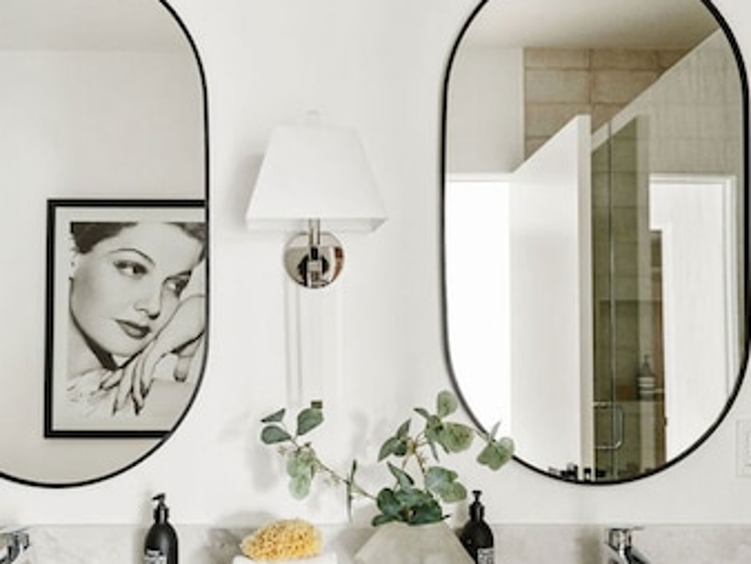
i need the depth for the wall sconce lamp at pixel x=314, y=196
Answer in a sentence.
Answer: The depth is 1.91 m.
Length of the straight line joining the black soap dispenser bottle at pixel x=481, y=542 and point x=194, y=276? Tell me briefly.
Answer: 0.75 m
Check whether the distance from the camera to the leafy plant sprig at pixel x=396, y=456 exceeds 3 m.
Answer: No
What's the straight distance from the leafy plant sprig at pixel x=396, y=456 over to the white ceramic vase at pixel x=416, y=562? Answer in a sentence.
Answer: My estimate is 0.21 m.
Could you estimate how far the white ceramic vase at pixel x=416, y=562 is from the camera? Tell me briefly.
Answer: Depth: 1.84 m.
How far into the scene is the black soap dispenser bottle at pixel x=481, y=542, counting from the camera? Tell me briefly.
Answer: About 1.94 m from the camera.
